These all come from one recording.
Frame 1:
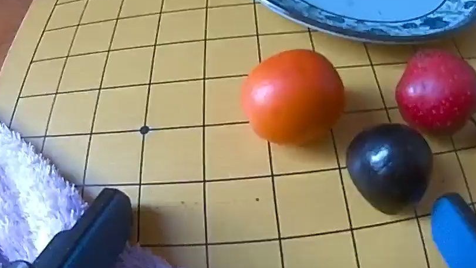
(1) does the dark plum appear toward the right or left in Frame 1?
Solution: right
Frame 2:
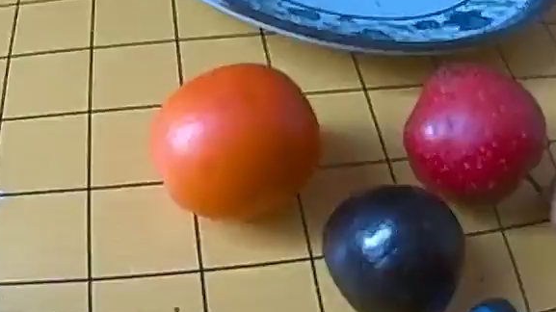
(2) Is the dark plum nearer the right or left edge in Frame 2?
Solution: right
